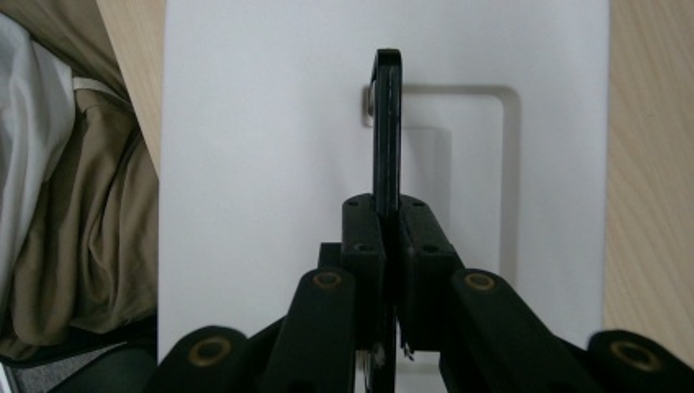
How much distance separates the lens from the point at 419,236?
84 millimetres

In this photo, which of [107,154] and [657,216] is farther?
[107,154]

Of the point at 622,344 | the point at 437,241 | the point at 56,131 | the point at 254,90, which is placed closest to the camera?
the point at 622,344

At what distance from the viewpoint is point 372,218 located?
0.10 meters

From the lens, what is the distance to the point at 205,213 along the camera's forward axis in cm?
19.7

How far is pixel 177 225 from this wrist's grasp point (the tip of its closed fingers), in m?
0.14

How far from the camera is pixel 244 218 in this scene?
0.20 m

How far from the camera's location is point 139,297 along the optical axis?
380 mm

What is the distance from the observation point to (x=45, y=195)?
335 mm

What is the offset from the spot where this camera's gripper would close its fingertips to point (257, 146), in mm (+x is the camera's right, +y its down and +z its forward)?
(-57, -33, 79)

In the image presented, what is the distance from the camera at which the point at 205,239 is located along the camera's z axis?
19.8 centimetres

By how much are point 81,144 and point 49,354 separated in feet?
0.73

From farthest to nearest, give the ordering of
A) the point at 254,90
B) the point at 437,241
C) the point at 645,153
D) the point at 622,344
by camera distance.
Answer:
the point at 645,153
the point at 254,90
the point at 437,241
the point at 622,344

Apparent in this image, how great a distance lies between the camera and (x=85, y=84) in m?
0.35

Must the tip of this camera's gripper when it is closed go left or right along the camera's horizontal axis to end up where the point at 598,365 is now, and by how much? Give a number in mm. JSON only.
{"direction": "right", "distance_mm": 31}

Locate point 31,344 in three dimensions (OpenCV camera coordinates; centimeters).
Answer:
(-30.5, 14.4, 34.3)

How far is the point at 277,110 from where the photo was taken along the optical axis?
18.9 cm

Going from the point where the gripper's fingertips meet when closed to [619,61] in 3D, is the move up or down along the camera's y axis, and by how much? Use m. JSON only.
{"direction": "up", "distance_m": 0.117}

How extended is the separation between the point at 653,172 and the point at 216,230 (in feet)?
1.11

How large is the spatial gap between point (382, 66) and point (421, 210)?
40mm

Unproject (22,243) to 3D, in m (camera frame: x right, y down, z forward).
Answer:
(-0.296, 0.043, 0.322)

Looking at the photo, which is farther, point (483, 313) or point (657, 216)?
point (657, 216)

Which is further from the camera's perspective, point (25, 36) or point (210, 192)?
point (25, 36)

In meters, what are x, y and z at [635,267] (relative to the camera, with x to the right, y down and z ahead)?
(0.237, 0.059, 0.289)

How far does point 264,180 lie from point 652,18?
13.28 inches

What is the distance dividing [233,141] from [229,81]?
0.03m
